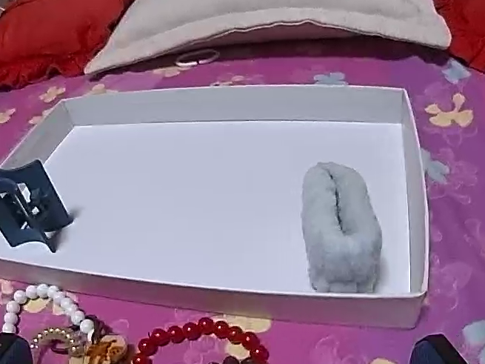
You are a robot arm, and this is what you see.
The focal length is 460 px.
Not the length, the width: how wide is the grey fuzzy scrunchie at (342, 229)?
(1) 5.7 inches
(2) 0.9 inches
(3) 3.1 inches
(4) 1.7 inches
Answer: (4) 1.7 inches
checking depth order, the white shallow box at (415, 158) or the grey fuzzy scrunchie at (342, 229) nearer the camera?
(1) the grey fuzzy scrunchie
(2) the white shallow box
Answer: (1) the grey fuzzy scrunchie
